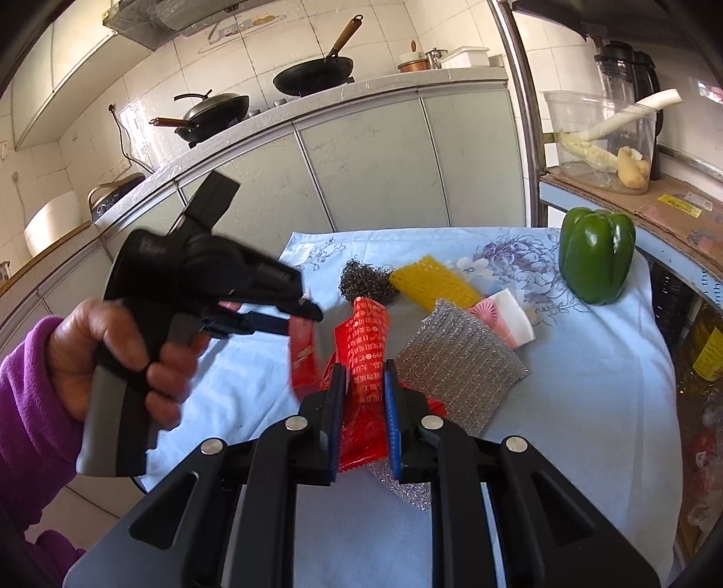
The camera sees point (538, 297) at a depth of 234 mm.
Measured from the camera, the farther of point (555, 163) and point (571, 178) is point (555, 163).
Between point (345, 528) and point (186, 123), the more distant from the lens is point (186, 123).
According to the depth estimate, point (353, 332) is 134 mm from the camera.
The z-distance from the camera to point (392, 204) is 861 mm.
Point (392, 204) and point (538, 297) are 700 mm apart.
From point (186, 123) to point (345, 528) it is 1100 mm.
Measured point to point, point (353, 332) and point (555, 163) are 525 mm apart.
